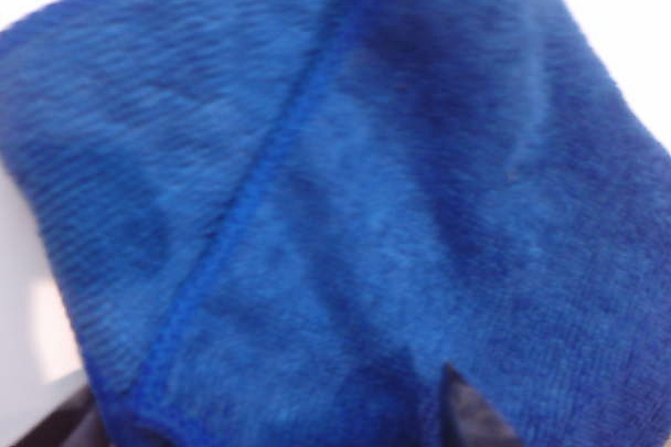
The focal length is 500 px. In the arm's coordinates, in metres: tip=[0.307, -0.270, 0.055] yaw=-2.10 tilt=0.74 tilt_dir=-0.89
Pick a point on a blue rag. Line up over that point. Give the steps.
Blue rag: pixel (351, 193)
Where the gripper would land: (265, 371)
Error right in the picture ≈ 0.018 m
Error up in the picture ≈ 0.039 m
Picture right, in the arm's axes = (cos(yaw), sin(yaw)) = (cos(-2.10), sin(-2.10)) = (-0.505, -0.863)
Picture up, in the arm's axes = (-sin(yaw), cos(yaw)) = (0.863, -0.505)
Move = error right · picture right + error up · picture up = 0.018 · (-0.505, -0.863) + 0.039 · (0.863, -0.505) = (0.025, -0.035) m
Goal = tip + move = (0.307, -0.270) + (0.025, -0.035) = (0.332, -0.305) m
Distance to move = √(0.025² + (-0.035)²) = 0.043 m
Lined up to begin with (within 0.02 m)? 0.043 ≥ 0.02, so no
